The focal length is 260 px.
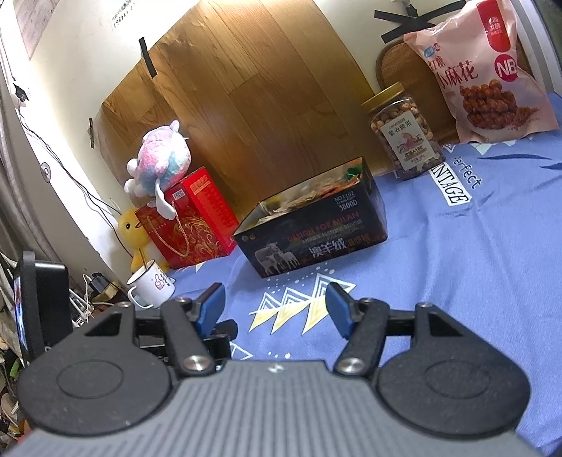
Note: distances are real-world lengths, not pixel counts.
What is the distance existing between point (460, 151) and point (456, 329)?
1.325 feet

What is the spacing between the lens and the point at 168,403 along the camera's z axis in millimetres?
41

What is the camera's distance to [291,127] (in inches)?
20.09

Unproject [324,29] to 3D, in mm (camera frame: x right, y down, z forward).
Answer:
(92, -367, 378)

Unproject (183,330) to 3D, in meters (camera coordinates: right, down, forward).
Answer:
(-0.028, 0.031, 0.071)

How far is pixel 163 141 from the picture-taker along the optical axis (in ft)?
1.64

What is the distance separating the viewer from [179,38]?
43.7 cm

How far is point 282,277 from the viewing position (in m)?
0.36

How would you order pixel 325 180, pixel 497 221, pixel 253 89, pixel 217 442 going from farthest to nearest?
1. pixel 253 89
2. pixel 325 180
3. pixel 497 221
4. pixel 217 442

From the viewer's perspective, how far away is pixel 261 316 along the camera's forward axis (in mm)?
312

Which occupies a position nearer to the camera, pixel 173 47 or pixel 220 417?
pixel 220 417

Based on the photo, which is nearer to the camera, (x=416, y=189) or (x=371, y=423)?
(x=371, y=423)

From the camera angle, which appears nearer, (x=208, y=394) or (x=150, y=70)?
(x=208, y=394)

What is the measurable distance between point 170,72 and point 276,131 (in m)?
0.29

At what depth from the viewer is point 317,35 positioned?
38.8 centimetres

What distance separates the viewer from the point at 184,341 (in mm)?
65

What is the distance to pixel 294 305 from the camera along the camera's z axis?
29.9 centimetres

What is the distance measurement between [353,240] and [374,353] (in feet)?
0.85

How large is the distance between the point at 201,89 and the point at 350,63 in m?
0.32

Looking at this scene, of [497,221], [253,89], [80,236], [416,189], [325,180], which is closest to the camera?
[497,221]

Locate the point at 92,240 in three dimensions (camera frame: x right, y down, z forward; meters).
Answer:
(-0.608, 0.047, 0.717)

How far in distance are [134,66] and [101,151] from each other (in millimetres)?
309

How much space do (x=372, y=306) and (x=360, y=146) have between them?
470mm
